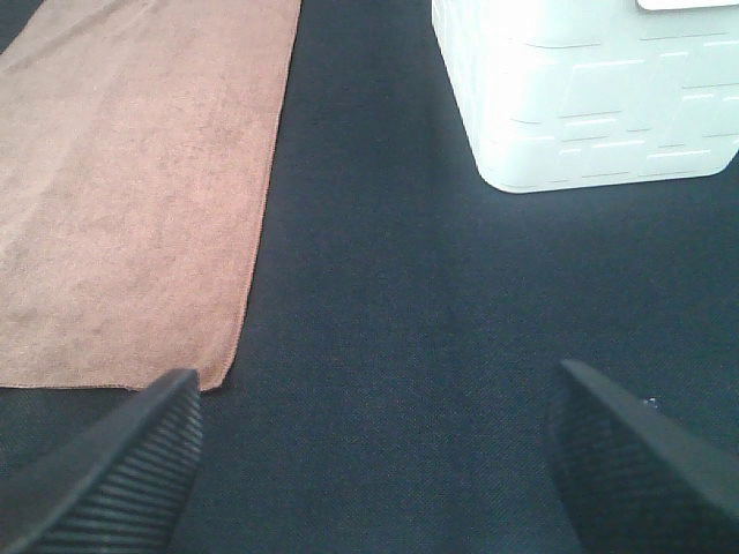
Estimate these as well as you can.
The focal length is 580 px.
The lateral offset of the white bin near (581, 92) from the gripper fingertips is 12.9 cm right.
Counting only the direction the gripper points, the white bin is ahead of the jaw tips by 25.0 cm.
